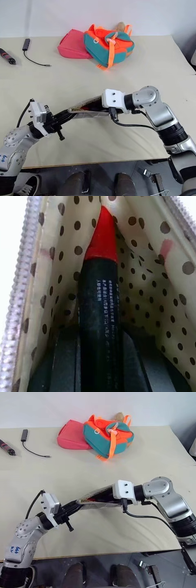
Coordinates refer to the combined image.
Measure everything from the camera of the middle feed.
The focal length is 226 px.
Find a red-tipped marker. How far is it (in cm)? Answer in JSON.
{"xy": [99, 317], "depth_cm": 8.4}
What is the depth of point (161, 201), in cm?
7.0
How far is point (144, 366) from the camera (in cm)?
6.4
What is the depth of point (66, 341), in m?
0.07
